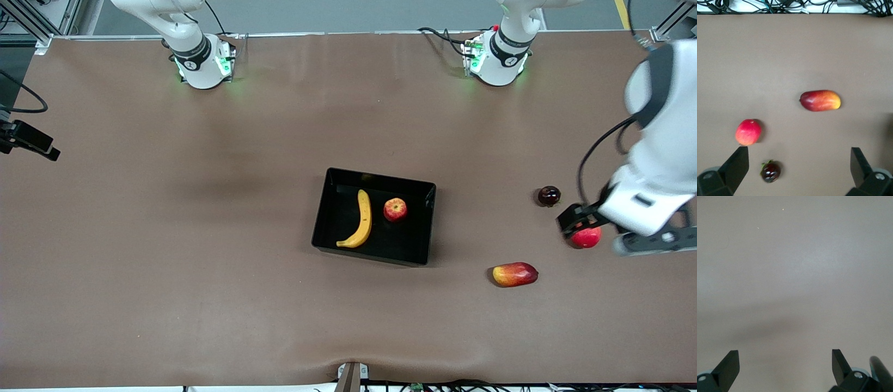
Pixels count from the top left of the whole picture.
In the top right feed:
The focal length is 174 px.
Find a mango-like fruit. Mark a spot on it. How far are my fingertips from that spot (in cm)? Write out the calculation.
Where the fingertips would meet: pixel (799, 156), depth ≈ 16.4 cm
Mango-like fruit: pixel (820, 100), depth ≈ 50.5 cm
Forward = object depth - fingertip depth = 50.5 - 16.4 = 34.1 cm
Right of the fingertips ≈ 3.9 cm
Down from the fingertips ≈ -3.3 cm
Distance = sqrt(forward^2 + right^2 + down^2) = sqrt(34.1^2 + 3.9^2 + (-3.3)^2) = 34.5 cm
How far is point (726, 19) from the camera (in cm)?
60.3
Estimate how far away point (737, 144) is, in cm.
59.2
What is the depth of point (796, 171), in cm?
56.6
